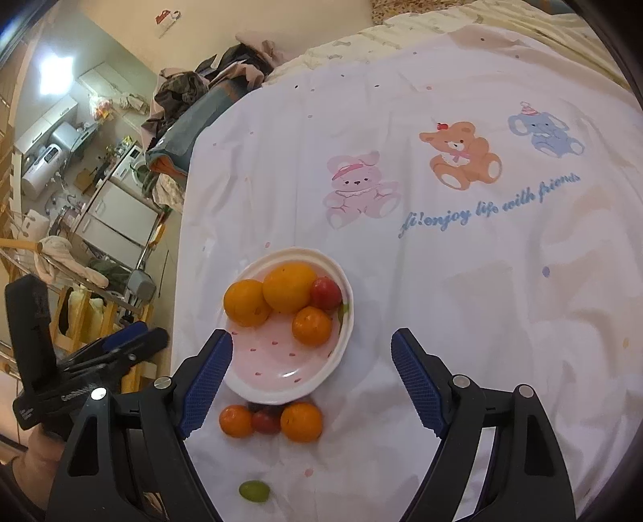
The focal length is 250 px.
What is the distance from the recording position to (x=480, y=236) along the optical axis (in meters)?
0.216

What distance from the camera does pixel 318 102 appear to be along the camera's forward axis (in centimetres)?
47.6

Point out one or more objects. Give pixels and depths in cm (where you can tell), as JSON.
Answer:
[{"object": "pink bowl", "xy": [281, 385], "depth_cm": 25.2}, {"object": "grape", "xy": [254, 491]}]

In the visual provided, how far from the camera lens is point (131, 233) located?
6.674ft

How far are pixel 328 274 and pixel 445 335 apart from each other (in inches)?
5.78

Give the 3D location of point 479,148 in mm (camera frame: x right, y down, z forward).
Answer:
(230, -163, 253)

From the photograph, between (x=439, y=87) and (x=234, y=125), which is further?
(x=234, y=125)

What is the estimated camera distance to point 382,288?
25.6 cm

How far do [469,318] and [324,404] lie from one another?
0.164 meters

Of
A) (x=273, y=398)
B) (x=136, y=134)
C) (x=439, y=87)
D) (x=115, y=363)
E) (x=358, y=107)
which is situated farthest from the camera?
(x=136, y=134)

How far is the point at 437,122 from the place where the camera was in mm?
309

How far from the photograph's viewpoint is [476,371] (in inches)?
6.54

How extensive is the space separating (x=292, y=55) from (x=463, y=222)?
4.394 ft

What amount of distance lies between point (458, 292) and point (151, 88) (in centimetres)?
380.4

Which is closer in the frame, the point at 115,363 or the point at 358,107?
the point at 115,363

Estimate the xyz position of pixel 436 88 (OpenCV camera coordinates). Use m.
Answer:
(0.238, -0.340, 0.336)

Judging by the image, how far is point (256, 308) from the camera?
28.9 cm

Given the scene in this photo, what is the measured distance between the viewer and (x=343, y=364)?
0.238 metres
